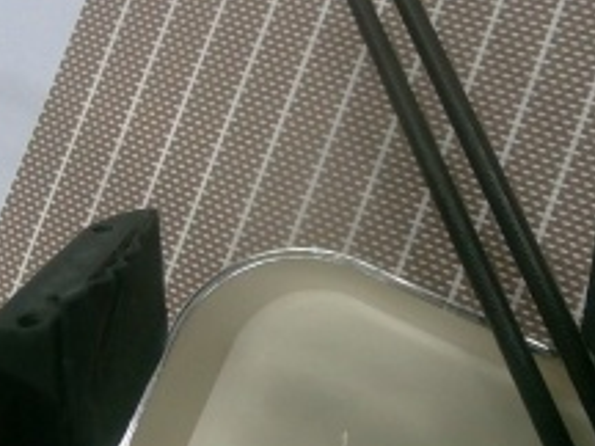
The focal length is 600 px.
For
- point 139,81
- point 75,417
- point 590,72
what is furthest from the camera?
point 139,81

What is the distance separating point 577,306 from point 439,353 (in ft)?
0.099

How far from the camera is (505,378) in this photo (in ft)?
0.409

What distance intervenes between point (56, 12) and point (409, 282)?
0.116 meters

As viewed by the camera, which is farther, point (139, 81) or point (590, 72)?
point (139, 81)

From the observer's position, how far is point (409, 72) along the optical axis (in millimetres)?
136

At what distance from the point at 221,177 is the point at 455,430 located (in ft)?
0.254

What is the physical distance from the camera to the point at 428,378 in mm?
128

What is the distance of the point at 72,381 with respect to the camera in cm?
6.9

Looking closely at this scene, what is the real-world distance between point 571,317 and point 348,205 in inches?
2.08

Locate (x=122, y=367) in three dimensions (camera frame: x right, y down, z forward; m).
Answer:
(-0.023, 0.019, 0.081)

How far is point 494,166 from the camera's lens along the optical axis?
0.420 ft

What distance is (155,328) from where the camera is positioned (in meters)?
0.092

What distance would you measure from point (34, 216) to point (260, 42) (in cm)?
7.3

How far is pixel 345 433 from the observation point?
0.132 m

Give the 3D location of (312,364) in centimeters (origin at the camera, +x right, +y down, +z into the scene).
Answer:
(0.3, 3.1, 13.4)

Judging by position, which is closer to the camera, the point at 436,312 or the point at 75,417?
the point at 75,417

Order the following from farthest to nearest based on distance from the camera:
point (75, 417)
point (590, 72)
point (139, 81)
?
1. point (139, 81)
2. point (590, 72)
3. point (75, 417)

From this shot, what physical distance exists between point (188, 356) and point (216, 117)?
0.187 ft

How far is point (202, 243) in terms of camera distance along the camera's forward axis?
5.71 inches

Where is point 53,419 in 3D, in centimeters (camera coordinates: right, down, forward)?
(-2.7, 2.2, 6.8)

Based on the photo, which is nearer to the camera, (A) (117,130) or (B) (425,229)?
(B) (425,229)

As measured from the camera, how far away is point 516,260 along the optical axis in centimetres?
12.6
